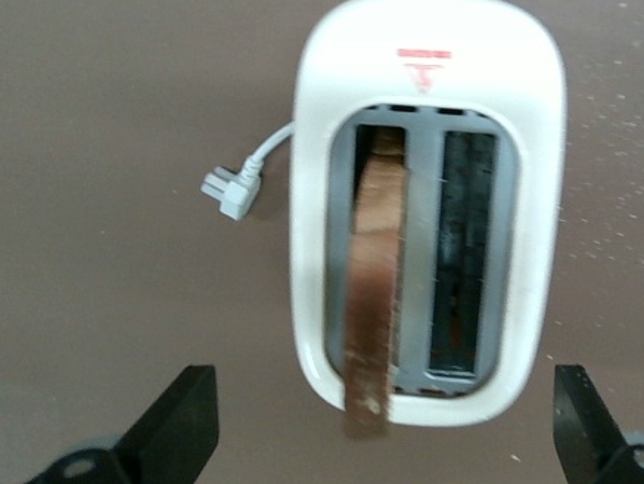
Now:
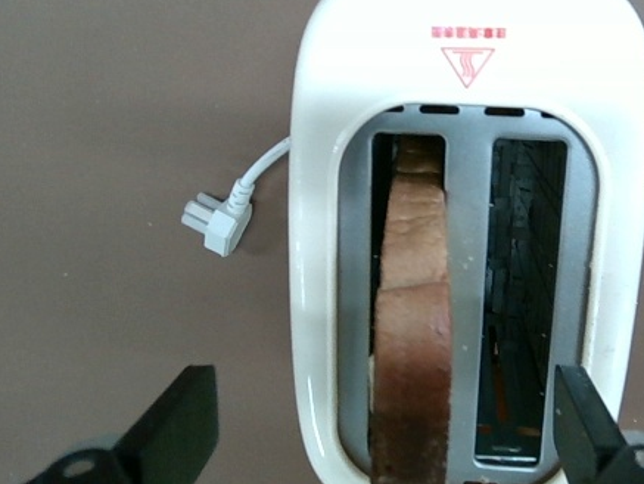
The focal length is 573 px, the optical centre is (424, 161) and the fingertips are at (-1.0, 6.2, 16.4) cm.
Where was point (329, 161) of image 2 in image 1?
[322, 144]
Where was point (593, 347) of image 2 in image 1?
[513, 287]
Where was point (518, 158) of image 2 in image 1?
[479, 146]
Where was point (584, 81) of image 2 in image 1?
[509, 91]
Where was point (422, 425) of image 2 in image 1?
[374, 317]
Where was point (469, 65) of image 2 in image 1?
[425, 77]
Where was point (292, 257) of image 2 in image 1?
[292, 216]
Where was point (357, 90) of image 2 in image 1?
[344, 92]
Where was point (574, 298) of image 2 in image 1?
[500, 251]
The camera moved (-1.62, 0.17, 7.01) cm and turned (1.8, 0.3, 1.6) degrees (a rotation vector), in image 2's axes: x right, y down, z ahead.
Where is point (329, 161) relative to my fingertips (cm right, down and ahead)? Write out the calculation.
Match in image 1: (322, 144)
Lens distortion: small
Corrected for the turn = (322, 144) rotated by (-1.8, -0.3, -1.6) degrees = (319, 165)
Disparity in x = 319 − 329 = -10 px
Pixels from centre = 319 − 424 = -105 px
Depth = (focal length × move right − pixels from centre × move ahead) ÷ disparity = (573 × (-1.62) − (-105) × 7.01) ÷ (-10) = (-928.26 − (-736.05)) ÷ (-10) = -192.21 ÷ (-10) = 19.2 cm
Right of the camera = (x − centre x) × depth ÷ focal length = (329 − 424) × 19.2 ÷ 573 = -3.2 cm
Down from the camera = (y − centre y) × depth ÷ focal length = (161 − 161) × 19.2 ÷ 573 = 0.0 cm
From the fingertips = (right, down, depth) − fingertips = (-3.2, 0.0, 19.2) − (-1.0, 6.2, 16.4) = (-2.2, -6.2, 2.8) cm
Between the fingers? no
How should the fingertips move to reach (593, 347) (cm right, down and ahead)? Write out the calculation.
Match in image 1: (513, 287)
Lens distortion: small
Corrected for the turn = (513, 287) rotated by (-1.8, -0.3, -1.6) degrees = (514, 303)
Disparity in x = 514 − 593 = -79 px
Pixels from centre = 514 − 424 = 90 px
Depth = (focal length × move right − pixels from centre × move ahead) ÷ disparity = (573 × (-1.62) − 90 × 7.01) ÷ (-79) = (-928.26 − 630.9) ÷ (-79) = -1559.16 ÷ (-79) = 19.7 cm
Right of the camera = (x − centre x) × depth ÷ focal length = (593 − 424) × 19.7 ÷ 573 = 5.8 cm
Down from the camera = (y − centre y) × depth ÷ focal length = (347 − 161) × 19.7 ÷ 573 = 6.4 cm
From the fingertips = (right, down, depth) − fingertips = (5.8, 6.4, 19.7) − (-1.0, 6.2, 16.4) = (6.8, 0.2, 3.3) cm
Between the fingers? no
